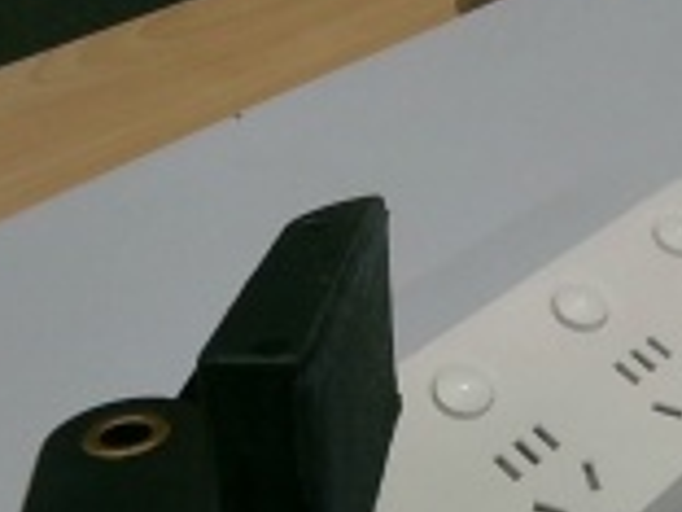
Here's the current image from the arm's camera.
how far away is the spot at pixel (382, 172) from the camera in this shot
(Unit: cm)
33.2 centimetres

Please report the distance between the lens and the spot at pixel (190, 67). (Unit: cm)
40.9 centimetres

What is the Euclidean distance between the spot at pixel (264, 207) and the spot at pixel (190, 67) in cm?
11.1 centimetres

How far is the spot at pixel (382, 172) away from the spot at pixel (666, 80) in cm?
12.5 centimetres

